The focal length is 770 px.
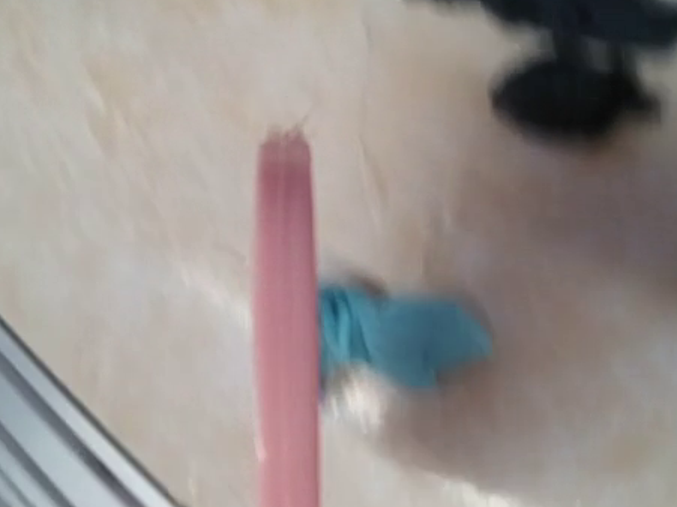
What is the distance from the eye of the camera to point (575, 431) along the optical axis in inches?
9.07

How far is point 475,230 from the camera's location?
0.25 m

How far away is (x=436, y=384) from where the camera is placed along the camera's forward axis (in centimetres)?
25.2

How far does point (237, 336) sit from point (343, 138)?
85mm

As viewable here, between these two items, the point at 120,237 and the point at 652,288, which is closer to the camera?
the point at 652,288

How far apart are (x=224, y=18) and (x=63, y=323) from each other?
15.3 cm

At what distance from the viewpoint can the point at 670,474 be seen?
0.22 metres

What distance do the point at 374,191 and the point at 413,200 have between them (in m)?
0.01

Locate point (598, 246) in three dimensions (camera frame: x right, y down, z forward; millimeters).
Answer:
(80, -2, 232)

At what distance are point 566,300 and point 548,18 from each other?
0.09 m

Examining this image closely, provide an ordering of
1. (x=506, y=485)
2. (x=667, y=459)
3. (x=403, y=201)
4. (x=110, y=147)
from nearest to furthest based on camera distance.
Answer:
(x=667, y=459)
(x=506, y=485)
(x=403, y=201)
(x=110, y=147)

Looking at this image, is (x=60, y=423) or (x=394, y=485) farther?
(x=60, y=423)

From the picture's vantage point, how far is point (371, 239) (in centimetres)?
26.7

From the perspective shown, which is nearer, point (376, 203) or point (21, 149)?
point (376, 203)

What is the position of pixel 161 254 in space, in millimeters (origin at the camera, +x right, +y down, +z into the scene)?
(-73, 0, 310)

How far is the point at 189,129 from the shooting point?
30.8 cm

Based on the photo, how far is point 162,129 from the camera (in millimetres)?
315

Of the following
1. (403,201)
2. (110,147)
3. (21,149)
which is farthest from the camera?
(21,149)

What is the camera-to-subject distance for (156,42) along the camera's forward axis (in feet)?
1.05

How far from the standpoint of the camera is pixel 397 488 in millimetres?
256

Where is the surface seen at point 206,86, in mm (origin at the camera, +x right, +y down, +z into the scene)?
(-53, -68, 306)

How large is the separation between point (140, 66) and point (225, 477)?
0.585ft
